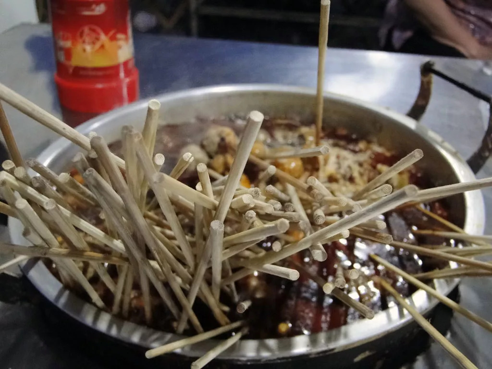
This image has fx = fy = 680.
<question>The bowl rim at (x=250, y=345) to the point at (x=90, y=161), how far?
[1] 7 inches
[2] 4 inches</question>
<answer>1</answer>
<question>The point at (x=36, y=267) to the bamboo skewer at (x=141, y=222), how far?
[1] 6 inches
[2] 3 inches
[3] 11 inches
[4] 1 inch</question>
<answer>1</answer>
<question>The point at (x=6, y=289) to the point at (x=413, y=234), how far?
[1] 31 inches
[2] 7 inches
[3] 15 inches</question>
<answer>3</answer>
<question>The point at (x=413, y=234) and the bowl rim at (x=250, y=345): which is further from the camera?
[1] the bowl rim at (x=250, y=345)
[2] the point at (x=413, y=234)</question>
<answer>2</answer>
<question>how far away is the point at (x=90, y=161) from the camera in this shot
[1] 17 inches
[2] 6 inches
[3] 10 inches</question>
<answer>1</answer>
